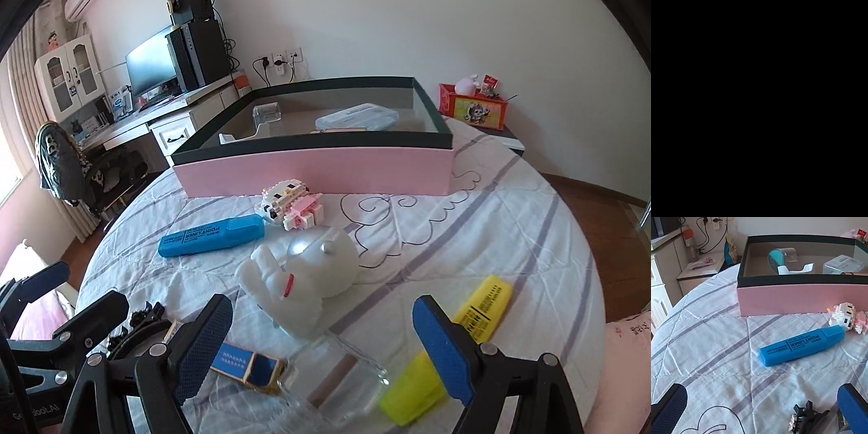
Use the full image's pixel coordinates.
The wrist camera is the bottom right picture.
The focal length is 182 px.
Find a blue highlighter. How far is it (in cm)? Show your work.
Position in the image: (801, 346)
Edges: (798, 335), (805, 356)
Size in pixels = √((805 − 798)² + (356 − 335)²) = 22 px
True size ≈ 2.5 cm
Distance = focal length × true size ÷ size in pixels = 182 × 2.5 ÷ 22 = 20.7 cm
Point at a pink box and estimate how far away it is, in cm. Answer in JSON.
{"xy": [824, 299], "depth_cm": 23.8}
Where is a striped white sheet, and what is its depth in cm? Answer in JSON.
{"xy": [712, 345], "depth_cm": 21.3}
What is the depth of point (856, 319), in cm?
20.8
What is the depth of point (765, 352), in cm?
18.6
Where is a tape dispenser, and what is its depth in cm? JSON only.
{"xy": [784, 261], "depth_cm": 29.4}
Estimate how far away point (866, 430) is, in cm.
6.7
